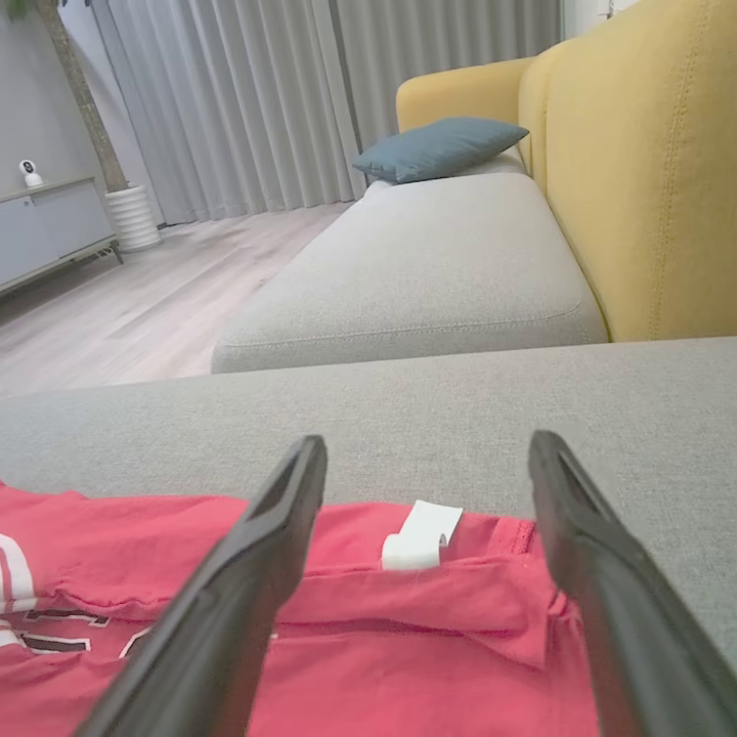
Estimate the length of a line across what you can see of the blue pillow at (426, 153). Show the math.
Physical size ~ 53.2 cm
Endpoints: (365, 173), (515, 125)
Size in the image = sqrt((515 - 365)**2 + (173 - 125)**2) = 157 px
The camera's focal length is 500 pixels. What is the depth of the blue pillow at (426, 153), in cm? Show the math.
Distance from the camera = focal length * physical size / size in the image = 500 * 53.2 / 157 = 169.4 cm
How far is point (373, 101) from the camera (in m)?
3.391
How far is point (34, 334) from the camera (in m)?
2.033
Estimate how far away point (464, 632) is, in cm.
21.4
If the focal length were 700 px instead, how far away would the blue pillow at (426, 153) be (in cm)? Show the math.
Distance from the camera = focal length * physical size / size in the image = 700 * 53.2 / 157 = 237.2 cm
